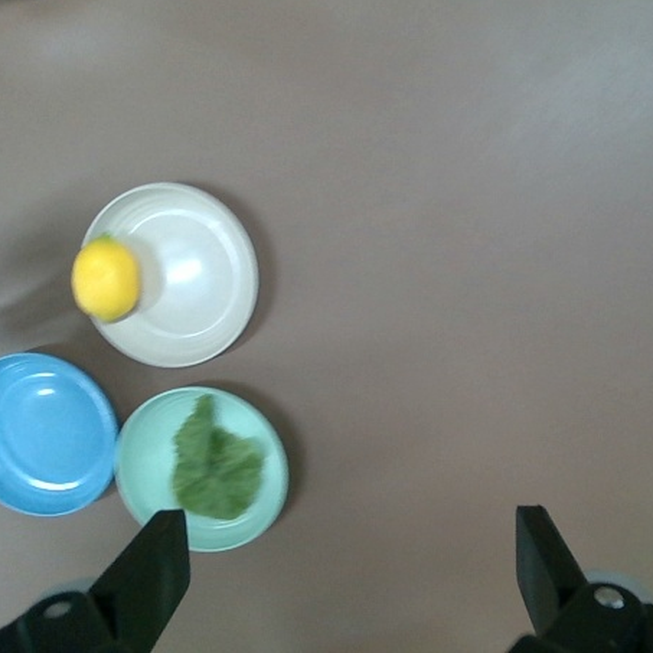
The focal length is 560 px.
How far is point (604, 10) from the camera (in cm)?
54.0
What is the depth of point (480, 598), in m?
0.646
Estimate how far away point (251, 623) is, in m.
0.676
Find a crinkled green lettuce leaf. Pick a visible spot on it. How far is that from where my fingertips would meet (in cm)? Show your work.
Where the fingertips would meet: pixel (353, 512), depth ≈ 16.4 cm
Crinkled green lettuce leaf: pixel (218, 464), depth ≈ 62.8 cm
Ahead = object depth − fingertip depth = 62.8 − 16.4 = 46.4 cm
Right of the fingertips ≈ -18.3 cm
Down from the fingertips ≈ 11.6 cm
Total distance = √(ahead² + right² + down²) = √(46.4² + (-18.3)² + 11.6²) = 51.2 cm
